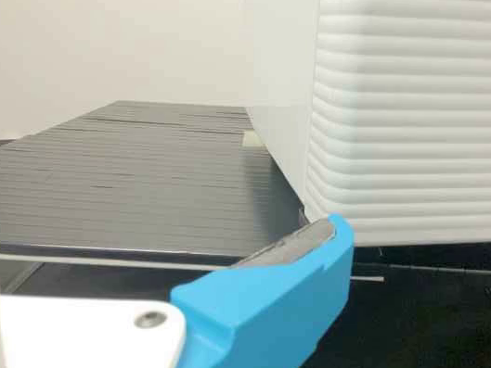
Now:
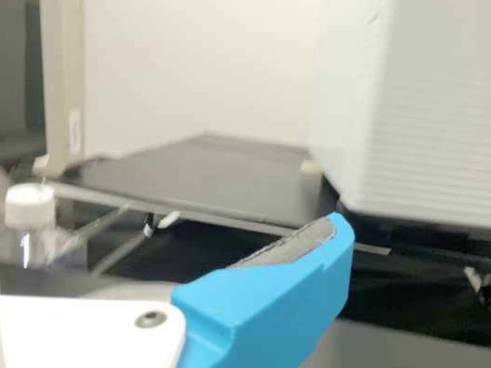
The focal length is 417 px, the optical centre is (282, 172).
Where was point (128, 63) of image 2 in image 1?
[7, 23]
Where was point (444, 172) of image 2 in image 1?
[480, 166]
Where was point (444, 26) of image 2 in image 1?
out of view
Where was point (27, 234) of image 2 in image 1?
out of view
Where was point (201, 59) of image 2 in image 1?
[101, 9]
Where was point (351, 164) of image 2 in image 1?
[321, 166]
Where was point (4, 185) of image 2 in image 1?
out of view
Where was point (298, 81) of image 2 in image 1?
[227, 27]
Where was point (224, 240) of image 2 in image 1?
hidden
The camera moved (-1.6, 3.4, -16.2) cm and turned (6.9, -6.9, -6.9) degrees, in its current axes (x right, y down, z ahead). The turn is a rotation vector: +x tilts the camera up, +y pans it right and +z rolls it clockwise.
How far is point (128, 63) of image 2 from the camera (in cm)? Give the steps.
Same point in image 1: (7, 23)
Lens distortion: small
Corrected for the turn = (7, 23) rotated by (-6.9, 6.9, 6.9) degrees = (97, 59)
Shift in x = 97 − 128 = -31 px
Pixels from centre = 97 − 282 = -185 px
Depth = (focal length × move right − pixels from centre × move ahead) / shift = (417 × (-1.6) − (-185) × (-16.2)) / (-31) = (-667.2 − 2997) / (-31) = -3664.2 / (-31) = 118.2 cm
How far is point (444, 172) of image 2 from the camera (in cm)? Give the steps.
Same point in image 1: (480, 166)
Lens distortion: small
Corrected for the turn = (480, 166) rotated by (-6.9, 6.9, 6.9) degrees = (544, 247)
Shift in x = 544 − 444 = 100 px
Pixels from centre = 544 − 282 = 262 px
Depth = (focal length × move right − pixels from centre × move ahead) / shift = (417 × (-1.6) − 262 × (-16.2)) / 100 = (-667.2 − (-4244.4)) / 100 = 3577.2 / 100 = 35.8 cm
